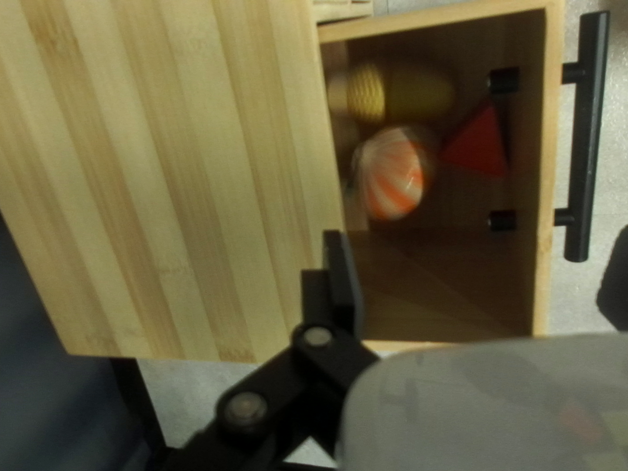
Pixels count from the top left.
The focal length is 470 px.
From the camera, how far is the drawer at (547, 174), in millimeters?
It's roughly 191 millimeters from the lens.
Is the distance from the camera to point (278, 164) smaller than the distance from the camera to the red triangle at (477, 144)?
yes
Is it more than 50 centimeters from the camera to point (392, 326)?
no
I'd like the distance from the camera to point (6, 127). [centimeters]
23.4 centimeters from the camera.
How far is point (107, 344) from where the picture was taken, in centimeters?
28.2 centimeters, roughly.
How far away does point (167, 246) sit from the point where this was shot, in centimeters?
The depth is 23.7 centimeters.
